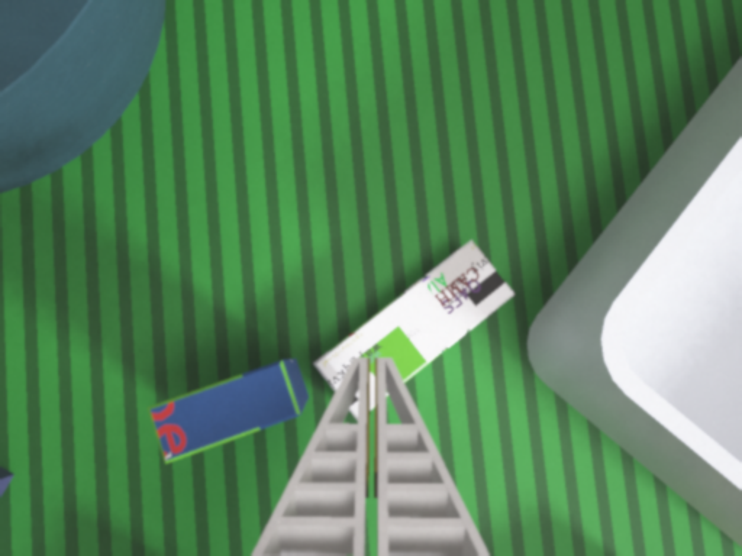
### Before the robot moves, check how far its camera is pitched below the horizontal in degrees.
About 82 degrees

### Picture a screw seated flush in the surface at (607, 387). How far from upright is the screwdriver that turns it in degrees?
About 90 degrees

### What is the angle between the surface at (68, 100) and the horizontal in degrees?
About 80 degrees

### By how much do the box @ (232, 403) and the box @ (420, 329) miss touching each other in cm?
About 0.6cm

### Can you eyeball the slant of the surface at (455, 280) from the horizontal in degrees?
About 0 degrees

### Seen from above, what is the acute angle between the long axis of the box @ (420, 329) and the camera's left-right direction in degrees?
About 38 degrees

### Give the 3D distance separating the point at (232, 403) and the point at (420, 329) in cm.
About 8.4cm

